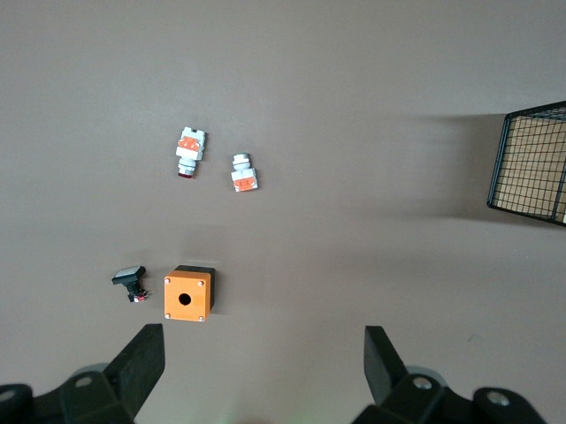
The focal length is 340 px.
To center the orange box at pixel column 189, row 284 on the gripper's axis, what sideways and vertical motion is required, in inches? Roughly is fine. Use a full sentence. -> Aligning the claw with the orange box at pixel column 189, row 284 in the end effector's frame takes 6 in left and 4 in down.
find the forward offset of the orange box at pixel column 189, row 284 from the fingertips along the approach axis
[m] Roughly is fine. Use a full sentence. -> Ignoring sideways offset, the orange box at pixel column 189, row 284 is ahead of the fingertips along the gripper's axis by 0.41 m.
